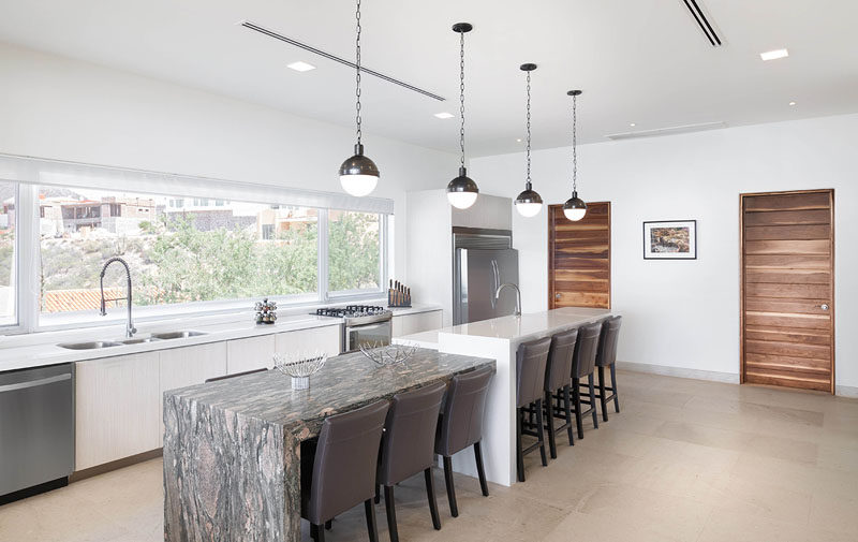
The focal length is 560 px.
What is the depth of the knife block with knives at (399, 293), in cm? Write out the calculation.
Edges: (397, 280), (397, 308)
Real span ≈ 34.9 cm
Apparent span = 308 − 280 = 28 px
Depth = focal length × real span / apparent span = 560 × 34.9 / 28 = 698.0 cm
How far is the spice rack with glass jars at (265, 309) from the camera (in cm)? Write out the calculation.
Edges: (266, 297), (266, 325)
Real span ≈ 25.4 cm
Apparent span = 325 − 297 = 28 px
Depth = focal length × real span / apparent span = 560 × 25.4 / 28 = 508.0 cm
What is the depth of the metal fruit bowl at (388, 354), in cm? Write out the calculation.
Edges: (359, 350), (414, 352)
Real span ≈ 35.6 cm
Apparent span = √((414 − 359)² + (352 − 350)²) = 55 px
Depth = focal length × real span / apparent span = 560 × 35.6 / 55 = 362.5 cm
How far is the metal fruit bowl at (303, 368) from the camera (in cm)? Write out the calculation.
Edges: (273, 358), (328, 358)
Real span ≈ 29.5 cm
Apparent span = 328 − 273 = 55 px
Depth = focal length × real span / apparent span = 560 × 29.5 / 55 = 300.4 cm
